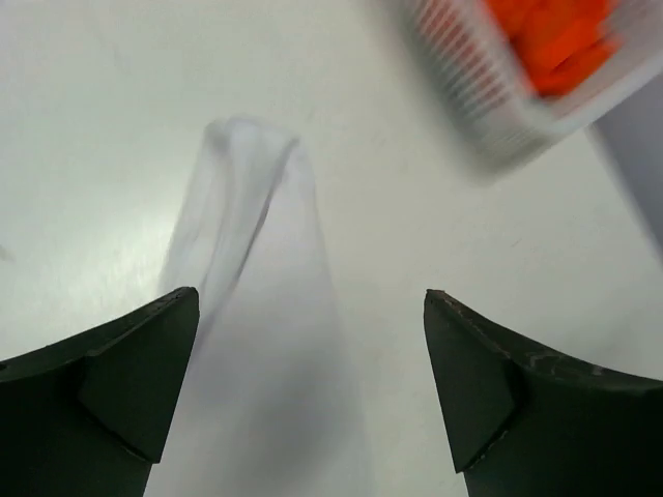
To set a cup down right next to the white lattice basket at (472, 64), which side of the image should it go on, right or left?
Right
To centre the white lattice basket at (472, 64) in the photo, should the white lattice basket at (472, 64) be slid right or left, as seen from the camera?
Left
